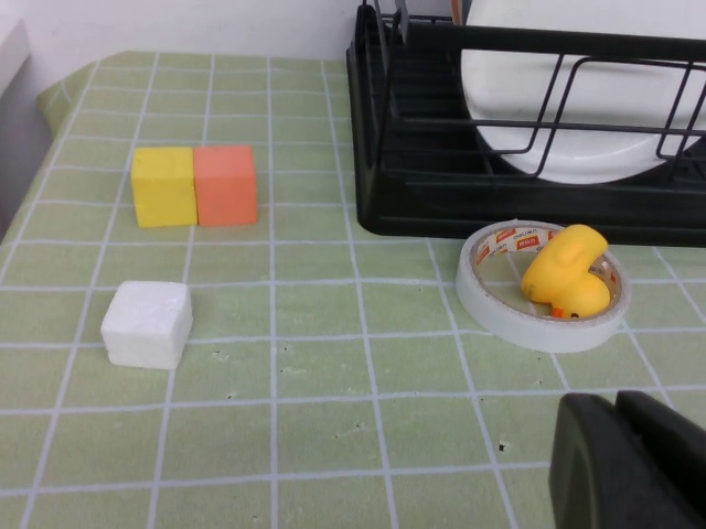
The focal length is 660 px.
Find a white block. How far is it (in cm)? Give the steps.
Pixel: (148, 322)
Opposite edges: (103, 321), (191, 327)
Size in pixels = sqrt((191 - 103)^2 + (327 - 321)^2) = 88 px
Physical size: about 4.4 cm
Depth = focal length * physical size / size in pixels = 660 * 4.4 / 88 = 33.0 cm
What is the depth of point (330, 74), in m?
0.637
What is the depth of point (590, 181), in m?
0.472
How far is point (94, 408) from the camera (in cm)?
31.9
